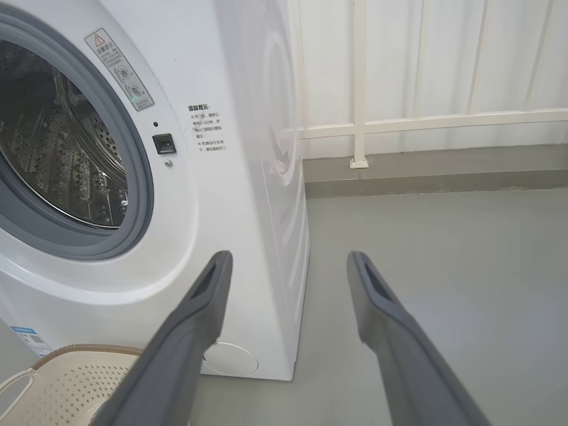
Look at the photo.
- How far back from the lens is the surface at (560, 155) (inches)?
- 40.1 inches
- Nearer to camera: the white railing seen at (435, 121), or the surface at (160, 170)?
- the surface at (160, 170)
